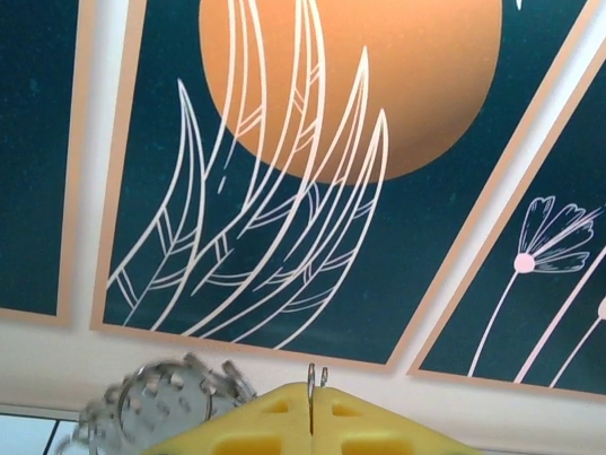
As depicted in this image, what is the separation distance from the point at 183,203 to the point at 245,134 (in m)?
0.080

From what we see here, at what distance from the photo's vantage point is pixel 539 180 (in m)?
0.414

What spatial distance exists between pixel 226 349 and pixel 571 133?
387mm

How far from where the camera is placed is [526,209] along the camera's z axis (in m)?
0.428

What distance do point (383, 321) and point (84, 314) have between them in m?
0.299

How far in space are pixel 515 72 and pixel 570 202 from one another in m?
0.150

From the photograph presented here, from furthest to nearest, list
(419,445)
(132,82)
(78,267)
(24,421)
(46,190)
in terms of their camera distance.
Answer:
1. (24,421)
2. (78,267)
3. (46,190)
4. (132,82)
5. (419,445)

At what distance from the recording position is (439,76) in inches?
14.01

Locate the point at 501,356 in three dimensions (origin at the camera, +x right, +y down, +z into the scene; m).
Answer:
(0.238, 0.154, 0.526)

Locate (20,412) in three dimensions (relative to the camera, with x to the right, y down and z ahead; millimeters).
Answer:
(-285, 187, 438)

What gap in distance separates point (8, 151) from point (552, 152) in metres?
0.454

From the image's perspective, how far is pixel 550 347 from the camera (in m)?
0.530

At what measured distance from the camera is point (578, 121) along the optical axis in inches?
15.35

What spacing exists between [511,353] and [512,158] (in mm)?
256

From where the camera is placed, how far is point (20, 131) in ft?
1.095

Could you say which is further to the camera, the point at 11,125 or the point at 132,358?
the point at 132,358

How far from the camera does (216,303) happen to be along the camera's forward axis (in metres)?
0.433

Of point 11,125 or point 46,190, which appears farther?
point 46,190

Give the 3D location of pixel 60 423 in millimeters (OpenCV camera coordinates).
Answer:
(-247, 200, 441)

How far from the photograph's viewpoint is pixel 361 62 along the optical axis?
34.3 centimetres

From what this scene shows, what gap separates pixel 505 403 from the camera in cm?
57.0

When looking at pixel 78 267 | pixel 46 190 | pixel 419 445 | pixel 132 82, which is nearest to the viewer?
pixel 419 445

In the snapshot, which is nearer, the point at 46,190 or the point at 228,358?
the point at 46,190
